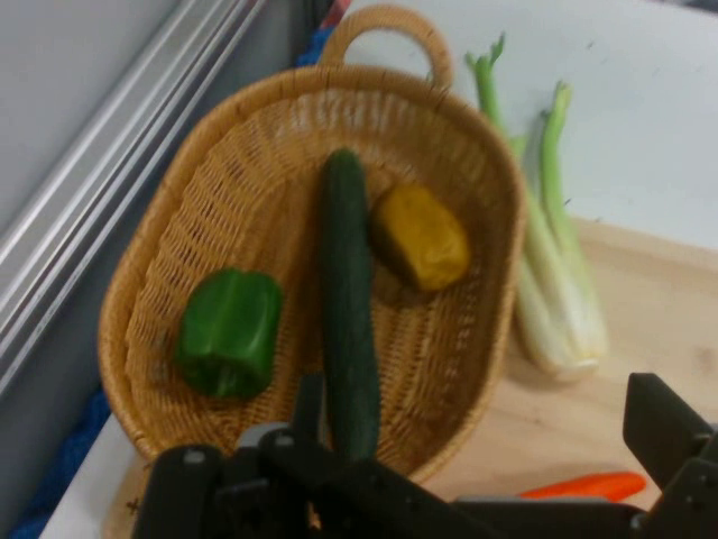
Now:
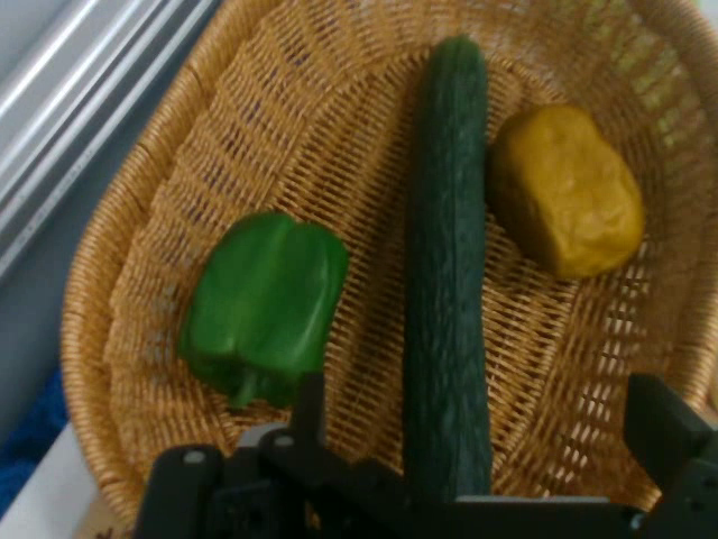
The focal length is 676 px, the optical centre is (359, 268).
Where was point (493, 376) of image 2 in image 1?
[390, 363]
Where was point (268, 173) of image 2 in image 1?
[223, 250]
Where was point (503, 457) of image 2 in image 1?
[401, 413]
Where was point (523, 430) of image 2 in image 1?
[413, 394]
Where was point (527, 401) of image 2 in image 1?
[414, 375]
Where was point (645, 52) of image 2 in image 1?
[462, 147]
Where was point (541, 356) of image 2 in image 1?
[420, 346]
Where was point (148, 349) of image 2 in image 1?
[152, 372]
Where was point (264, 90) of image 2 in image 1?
[215, 196]
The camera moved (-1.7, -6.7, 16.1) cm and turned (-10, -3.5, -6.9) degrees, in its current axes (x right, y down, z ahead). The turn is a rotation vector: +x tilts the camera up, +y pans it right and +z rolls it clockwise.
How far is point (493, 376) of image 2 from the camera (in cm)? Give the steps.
Match in image 1: (390, 363)
Lens distortion: small
With the camera's turn undone = (390, 363) rotated by (10, 3.5, 6.9) degrees = (427, 250)
Parallax in y = 250 - 376 = -126 px
Pixels from centre = 250 - 268 = -18 px
Depth = (focal length × move down - pixels from centre × move ahead) / parallax = (676 × (-6.7) - (-18) × 16.1) / (-126) = (-4529.2 - (-289.8)) / (-126) = -4239.4 / (-126) = 33.6 cm
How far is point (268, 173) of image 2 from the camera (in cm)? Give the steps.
Match in image 1: (223, 250)
Lens distortion: small
With the camera's turn undone = (223, 250) rotated by (10, 3.5, 6.9) degrees = (273, 117)
Parallax in y = 117 - 173 = -56 px
Pixels from centre = 117 - 268 = -151 px
Depth = (focal length × move down - pixels from centre × move ahead) / parallax = (676 × (-6.7) - (-151) × 16.1) / (-56) = (-4529.2 - (-2431.1)) / (-56) = -2098.1 / (-56) = 37.5 cm
